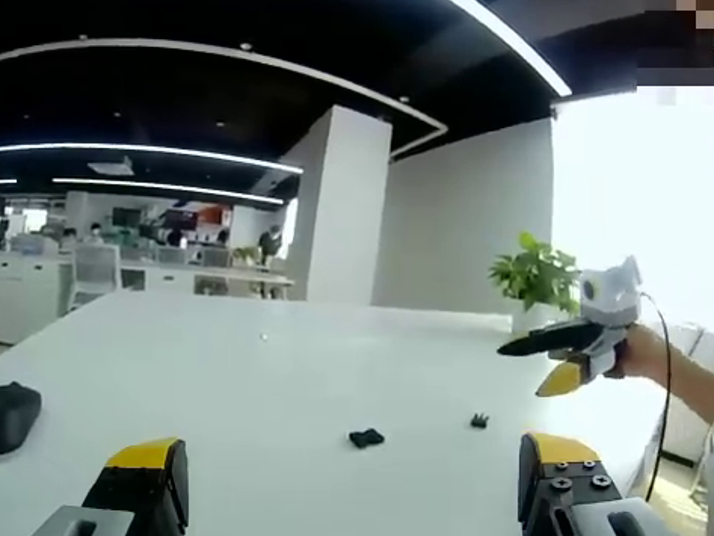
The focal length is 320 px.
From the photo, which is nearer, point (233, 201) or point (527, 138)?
point (527, 138)

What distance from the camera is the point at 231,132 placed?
4189 mm

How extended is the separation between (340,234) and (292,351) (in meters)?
3.05

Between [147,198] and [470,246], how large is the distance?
18.202 ft

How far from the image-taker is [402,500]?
0.599ft

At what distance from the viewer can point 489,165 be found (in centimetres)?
311.8

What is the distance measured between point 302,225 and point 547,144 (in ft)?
9.19

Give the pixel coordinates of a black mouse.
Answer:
(5, 414)

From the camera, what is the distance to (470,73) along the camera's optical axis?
2453 mm

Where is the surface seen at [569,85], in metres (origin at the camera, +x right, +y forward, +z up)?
(1.721, 1.853, 1.517)

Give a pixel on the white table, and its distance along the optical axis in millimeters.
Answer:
(225,367), 403 millimeters

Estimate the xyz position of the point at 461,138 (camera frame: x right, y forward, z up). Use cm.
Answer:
(125.7, 351.3, 158.1)

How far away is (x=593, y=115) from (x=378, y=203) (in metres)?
2.59

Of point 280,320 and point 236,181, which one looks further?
point 236,181

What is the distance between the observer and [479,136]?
3.26 meters

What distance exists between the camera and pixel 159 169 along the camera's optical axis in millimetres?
5005

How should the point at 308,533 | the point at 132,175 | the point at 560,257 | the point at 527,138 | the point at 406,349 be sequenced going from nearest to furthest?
the point at 308,533
the point at 406,349
the point at 560,257
the point at 527,138
the point at 132,175

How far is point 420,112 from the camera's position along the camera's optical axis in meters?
3.25

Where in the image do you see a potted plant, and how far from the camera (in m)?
(536, 277), 0.985 m

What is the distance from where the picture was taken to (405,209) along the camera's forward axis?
4.41 meters
